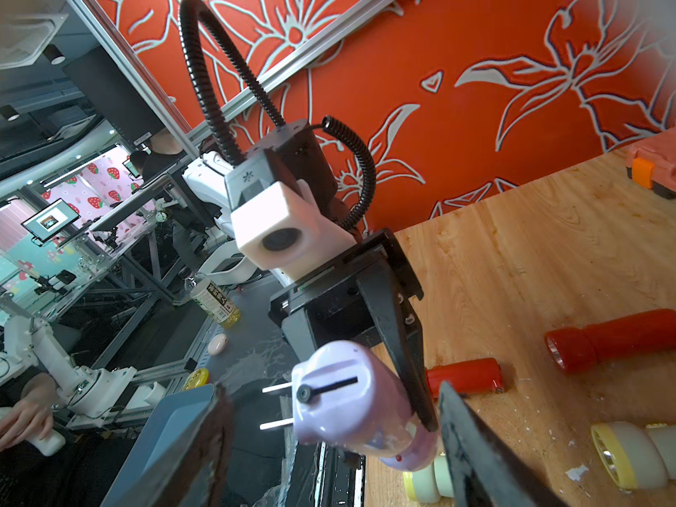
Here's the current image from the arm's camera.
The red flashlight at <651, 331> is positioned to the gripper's right.
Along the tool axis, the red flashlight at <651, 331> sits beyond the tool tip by 173 mm.
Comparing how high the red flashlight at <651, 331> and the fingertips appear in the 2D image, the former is higher.
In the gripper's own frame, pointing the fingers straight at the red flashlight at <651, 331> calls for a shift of 337 mm right and 123 mm down.
